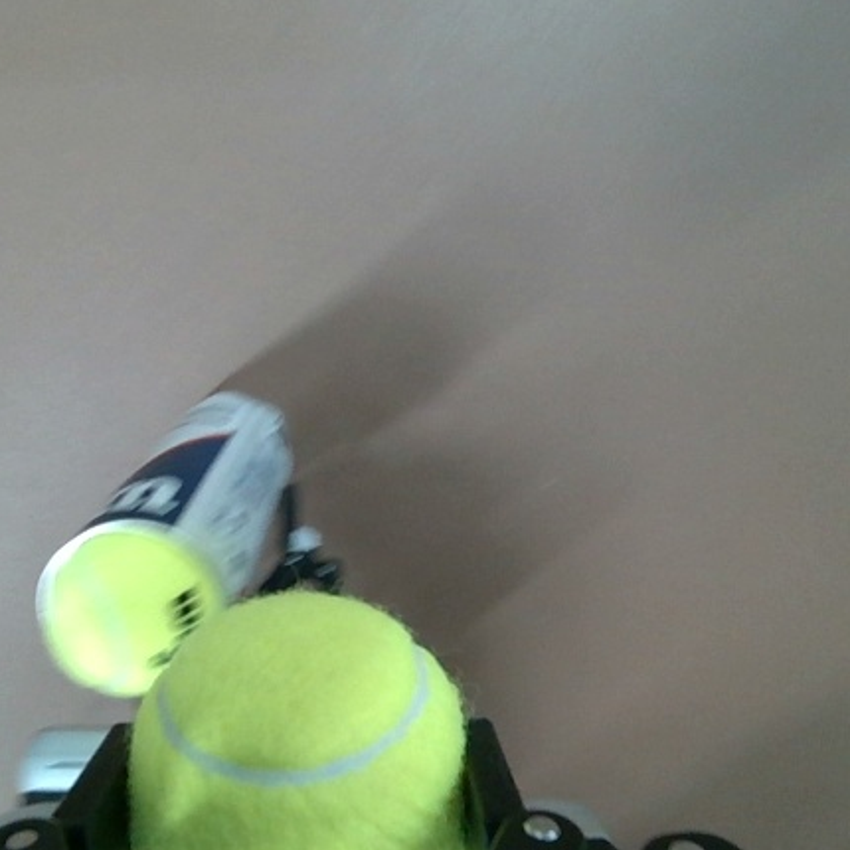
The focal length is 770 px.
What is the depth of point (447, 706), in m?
0.142
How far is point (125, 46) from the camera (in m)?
0.414
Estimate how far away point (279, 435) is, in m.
0.460
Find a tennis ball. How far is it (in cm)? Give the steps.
Pixel: (301, 732)
Opposite edges: (131, 767), (461, 767)
Size in pixels = 461 − 131 = 330 px
Actual size ≈ 5.9 cm
Distance = focal length × actual size ÷ size in pixels = 770 × 5.9 ÷ 330 = 13.8 cm
